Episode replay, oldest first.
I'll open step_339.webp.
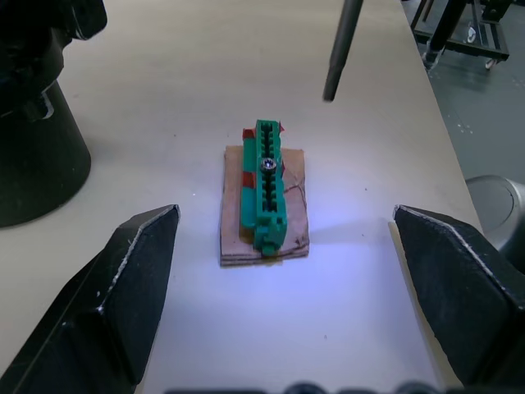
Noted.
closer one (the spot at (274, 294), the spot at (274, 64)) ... spot at (274, 294)
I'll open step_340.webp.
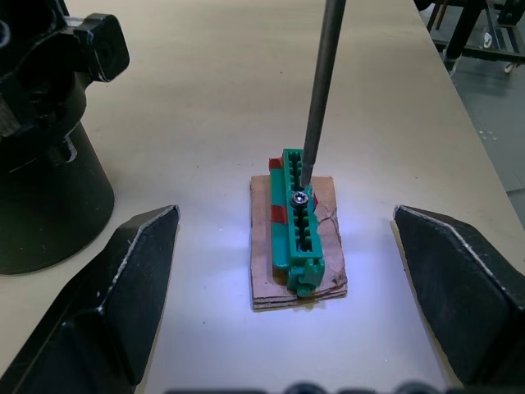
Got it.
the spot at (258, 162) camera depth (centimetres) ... 12.8
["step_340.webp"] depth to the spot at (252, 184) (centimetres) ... 11.8
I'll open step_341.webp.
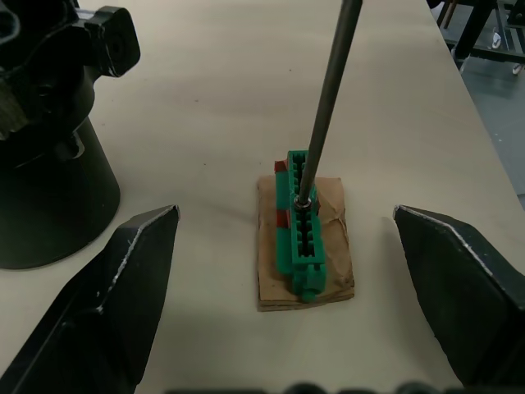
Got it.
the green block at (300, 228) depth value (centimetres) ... 9.4
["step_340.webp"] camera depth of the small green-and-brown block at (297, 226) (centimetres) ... 9.5
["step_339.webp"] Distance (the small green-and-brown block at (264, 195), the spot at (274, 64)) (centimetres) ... 9.9
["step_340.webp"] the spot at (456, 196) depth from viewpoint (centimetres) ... 11.7
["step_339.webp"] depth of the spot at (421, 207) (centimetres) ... 11.6
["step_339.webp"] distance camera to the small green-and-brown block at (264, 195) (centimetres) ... 9.8
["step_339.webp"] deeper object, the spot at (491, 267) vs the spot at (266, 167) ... spot at (266, 167)
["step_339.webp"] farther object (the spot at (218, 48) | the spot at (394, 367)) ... spot at (218, 48)
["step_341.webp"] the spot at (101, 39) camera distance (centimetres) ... 6.5
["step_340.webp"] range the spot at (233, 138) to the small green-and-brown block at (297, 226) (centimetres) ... 5.7
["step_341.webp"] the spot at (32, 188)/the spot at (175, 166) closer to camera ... spot at (32, 188)
